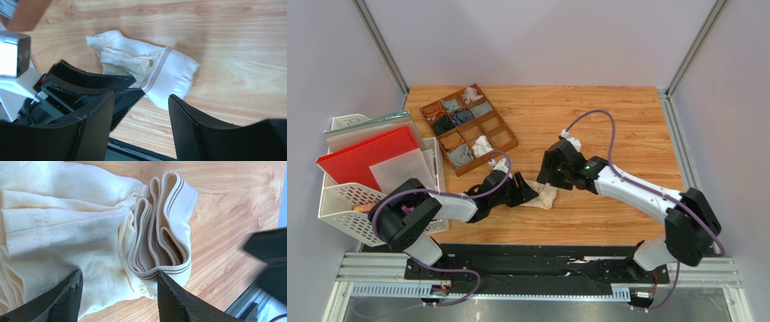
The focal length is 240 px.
- How far would I have to move to get from the surface at <102, 282> to the cream-beige underwear at <47, 232> in a straight line, in centimetres? Tell me briefly.
- About 5.6 centimetres.
- Tell me if the cream-beige underwear at <47, 232> is beyond 5.2 centimetres from the camera.
- yes
- what depth is the surface at <129, 175> at
Answer in centimetres. Answer in a sentence.
- The camera is 17.6 centimetres from the surface at <129, 175>.
- How far away from the viewer does the surface at <102, 282> sit, in centimetres? Tell me briefly.
- Roughly 14.5 centimetres from the viewpoint.
- the depth at the surface at <165, 238>, in centimetres? Tell me briefly.
- 15.1 centimetres.
